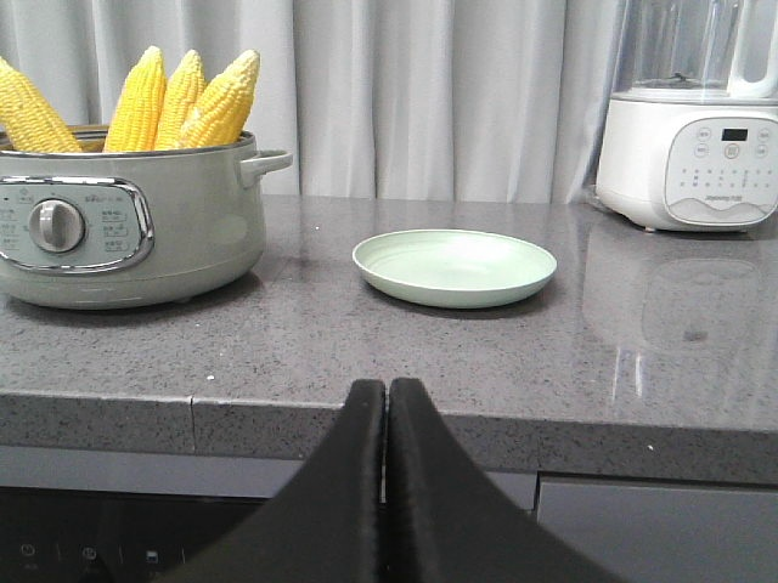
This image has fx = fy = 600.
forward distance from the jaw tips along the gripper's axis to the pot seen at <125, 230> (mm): 339
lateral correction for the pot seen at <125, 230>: left
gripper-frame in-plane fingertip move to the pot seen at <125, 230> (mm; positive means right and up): [-196, -63]
